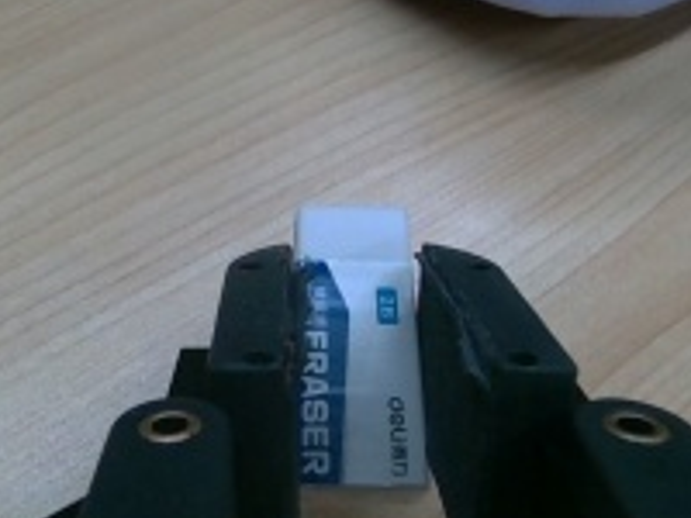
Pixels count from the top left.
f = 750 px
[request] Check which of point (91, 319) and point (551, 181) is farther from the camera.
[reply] Point (551, 181)
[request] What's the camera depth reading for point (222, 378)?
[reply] 7.6 centimetres
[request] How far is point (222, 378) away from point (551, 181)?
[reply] 11.6 centimetres
